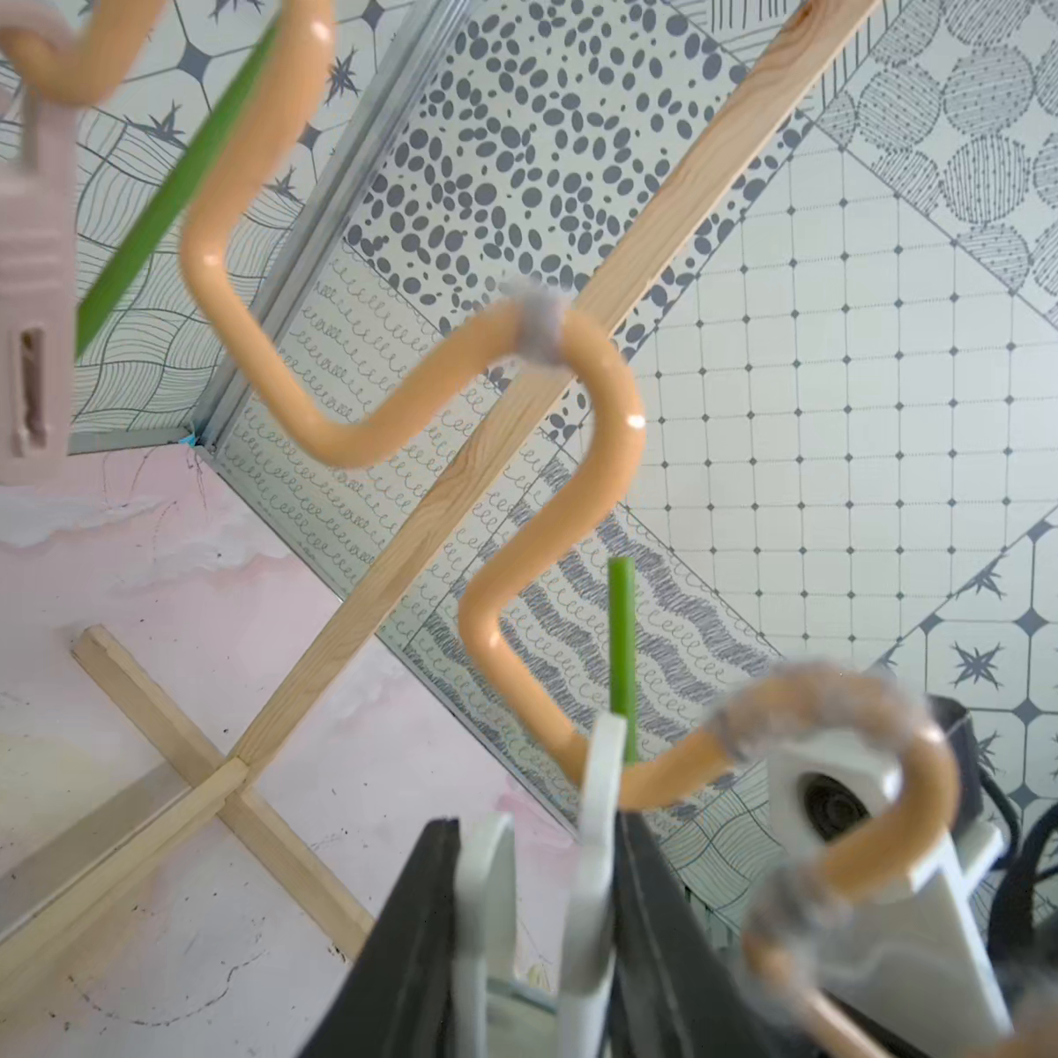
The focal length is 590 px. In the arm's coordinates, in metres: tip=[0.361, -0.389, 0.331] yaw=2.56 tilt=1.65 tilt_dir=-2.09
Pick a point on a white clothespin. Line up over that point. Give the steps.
White clothespin: at (598, 786)
Going straight down, the gripper lands at: (531, 850)
Error right in the image ≈ -0.001 m
Error up in the image ≈ -0.003 m
Image right, in the arm's axes = (cos(yaw), sin(yaw)) = (cos(2.56), sin(2.56)) = (-0.836, 0.549)
Image up, in the arm's axes = (-sin(yaw), cos(yaw)) = (-0.549, -0.836)
Move = error right * image right + error up * image up = -0.001 * (-0.836, 0.549) + (-0.003) * (-0.549, -0.836) = (0.002, 0.002) m
New position = tip + move = (0.361, -0.389) + (0.002, 0.002) = (0.363, -0.387) m
Distance to move = sqrt(0.002^2 + 0.002^2) = 0.003 m
Already lined up (within 0.02 m)? 0.003 < 0.02, so yes
